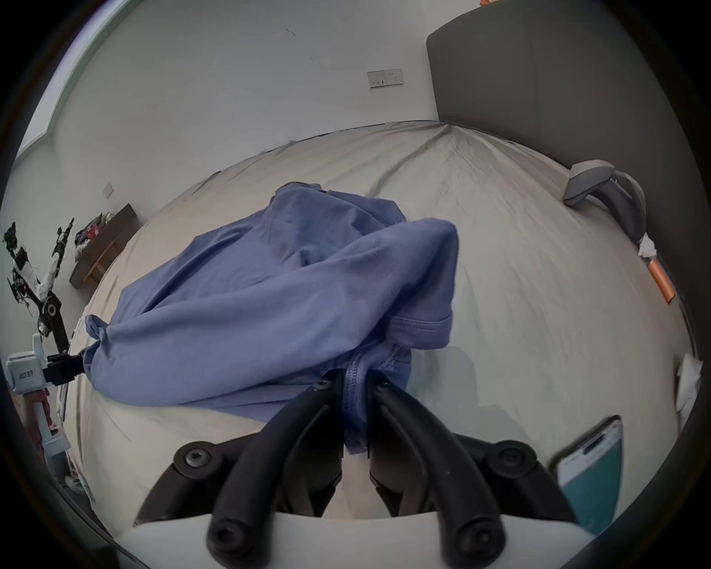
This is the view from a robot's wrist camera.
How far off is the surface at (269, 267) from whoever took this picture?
It's 0.202 meters away.

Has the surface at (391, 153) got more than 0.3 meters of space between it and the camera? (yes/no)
yes

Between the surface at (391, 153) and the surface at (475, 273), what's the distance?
The distance is about 0.381 meters.

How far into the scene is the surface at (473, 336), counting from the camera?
It's about 0.127 meters away.

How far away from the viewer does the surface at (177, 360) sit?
Close to 0.139 meters.

